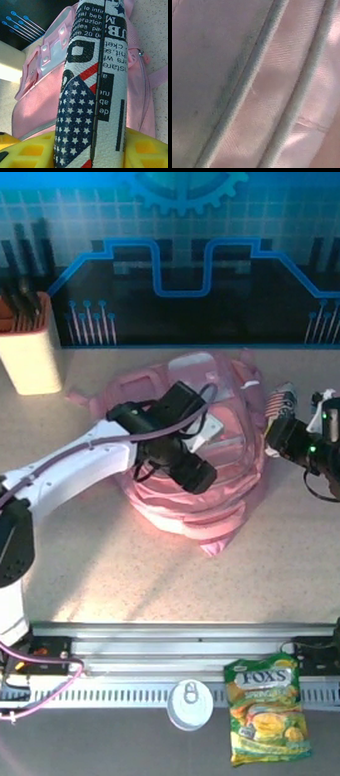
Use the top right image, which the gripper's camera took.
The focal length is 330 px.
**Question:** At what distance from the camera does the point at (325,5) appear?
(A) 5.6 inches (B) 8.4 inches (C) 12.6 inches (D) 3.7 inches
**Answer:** (A) 5.6 inches

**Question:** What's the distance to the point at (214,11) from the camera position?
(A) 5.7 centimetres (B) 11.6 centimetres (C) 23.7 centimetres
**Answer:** (B) 11.6 centimetres

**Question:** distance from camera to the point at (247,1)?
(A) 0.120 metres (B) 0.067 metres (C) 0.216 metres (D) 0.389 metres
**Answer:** (A) 0.120 metres

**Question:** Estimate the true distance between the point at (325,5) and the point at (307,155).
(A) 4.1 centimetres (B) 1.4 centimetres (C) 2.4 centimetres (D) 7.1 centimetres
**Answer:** (D) 7.1 centimetres

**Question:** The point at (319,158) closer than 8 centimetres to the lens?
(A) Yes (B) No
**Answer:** (B) No

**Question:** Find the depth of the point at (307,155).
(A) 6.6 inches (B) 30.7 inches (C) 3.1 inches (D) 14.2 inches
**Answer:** (A) 6.6 inches

